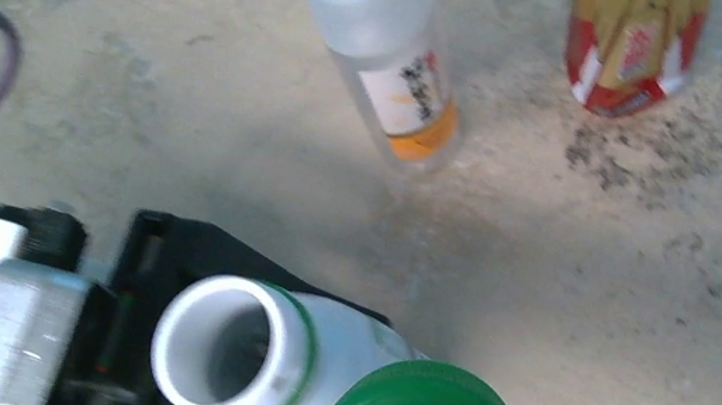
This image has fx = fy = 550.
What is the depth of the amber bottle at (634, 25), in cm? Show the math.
Real size ~ 7.3 cm
Edges: (570, 17), (702, 34)
Apparent size = sqrt((702 - 570)**2 + (34 - 17)**2) = 133 px
Distance = focal length * real size / apparent size = 550 * 7.3 / 133 = 30.2 cm
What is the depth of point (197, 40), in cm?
46.3
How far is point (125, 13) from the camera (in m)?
0.494
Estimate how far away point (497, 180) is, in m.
0.360
